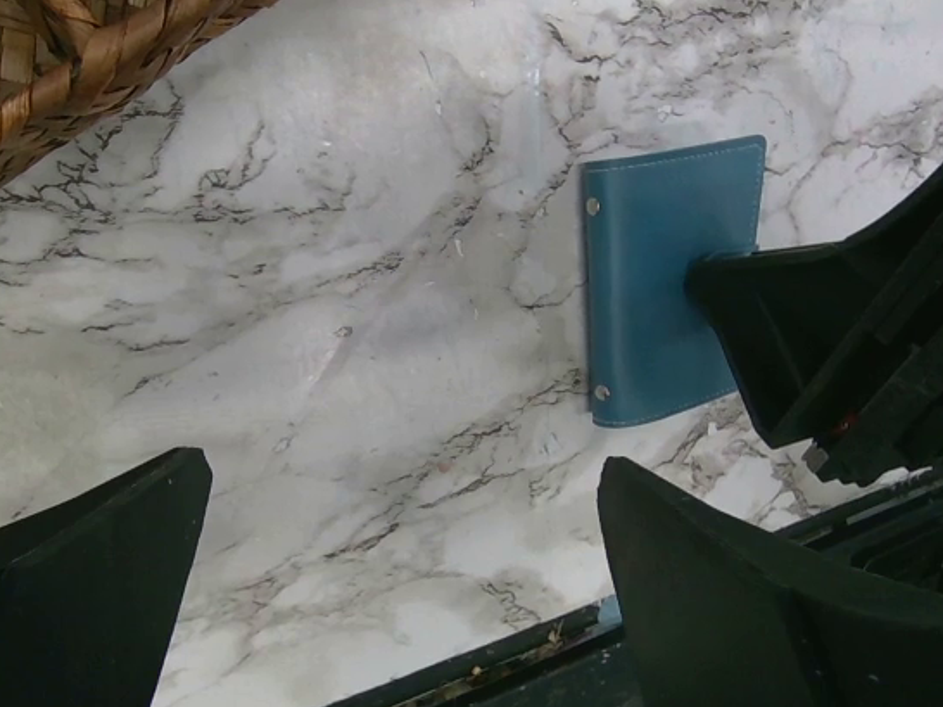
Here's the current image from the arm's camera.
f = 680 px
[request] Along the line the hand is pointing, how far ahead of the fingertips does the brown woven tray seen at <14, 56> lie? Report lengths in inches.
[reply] 4 in
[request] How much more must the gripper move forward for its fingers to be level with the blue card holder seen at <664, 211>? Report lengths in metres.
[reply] 0.13 m
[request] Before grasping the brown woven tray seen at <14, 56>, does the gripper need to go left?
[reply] yes
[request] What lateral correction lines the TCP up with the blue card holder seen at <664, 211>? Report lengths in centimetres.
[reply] right 10 cm
